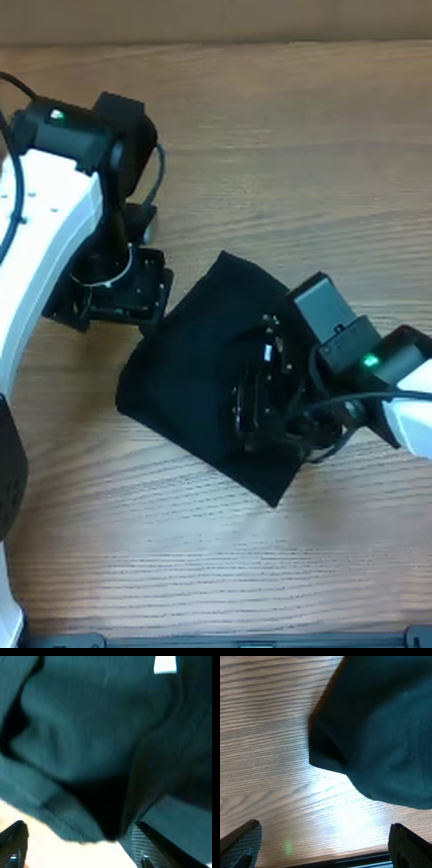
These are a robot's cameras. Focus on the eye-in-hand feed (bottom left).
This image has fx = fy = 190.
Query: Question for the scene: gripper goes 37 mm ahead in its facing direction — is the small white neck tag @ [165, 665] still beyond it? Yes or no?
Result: no
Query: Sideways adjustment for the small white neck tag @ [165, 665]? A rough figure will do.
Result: right by 0.04 m
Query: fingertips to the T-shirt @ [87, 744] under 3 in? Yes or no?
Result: yes
